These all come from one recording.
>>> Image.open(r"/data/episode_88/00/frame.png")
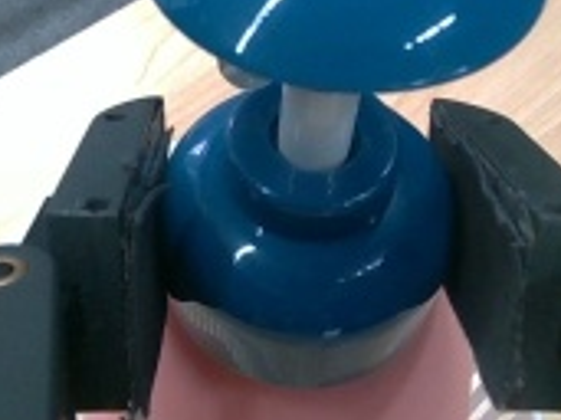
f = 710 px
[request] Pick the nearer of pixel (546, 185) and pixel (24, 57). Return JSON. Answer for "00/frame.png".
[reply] {"value": "pixel (546, 185)"}
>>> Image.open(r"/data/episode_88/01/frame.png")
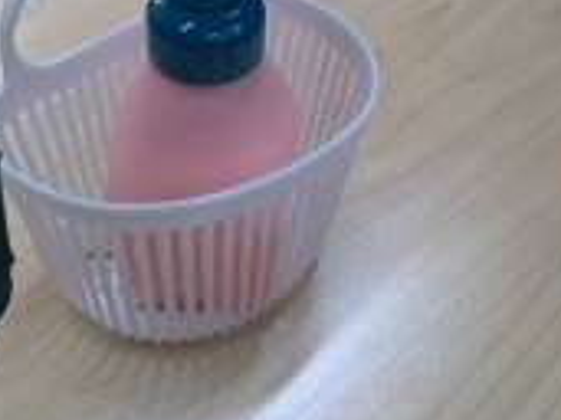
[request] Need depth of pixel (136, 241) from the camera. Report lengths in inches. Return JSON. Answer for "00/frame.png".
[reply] {"value_in": 3.1}
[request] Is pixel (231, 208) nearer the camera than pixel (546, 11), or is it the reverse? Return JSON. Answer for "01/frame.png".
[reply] {"value": "pixel (231, 208)"}
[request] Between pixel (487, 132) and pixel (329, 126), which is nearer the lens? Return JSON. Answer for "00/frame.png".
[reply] {"value": "pixel (329, 126)"}
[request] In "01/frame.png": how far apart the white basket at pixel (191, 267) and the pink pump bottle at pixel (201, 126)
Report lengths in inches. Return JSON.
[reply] {"value_in": 2.0}
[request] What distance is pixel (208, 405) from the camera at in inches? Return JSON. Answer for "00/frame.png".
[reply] {"value_in": 3.6}
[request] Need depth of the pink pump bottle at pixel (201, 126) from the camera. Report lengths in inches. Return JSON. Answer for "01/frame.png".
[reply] {"value_in": 8.7}
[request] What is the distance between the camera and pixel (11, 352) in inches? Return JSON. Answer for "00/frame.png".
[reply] {"value_in": 2.4}
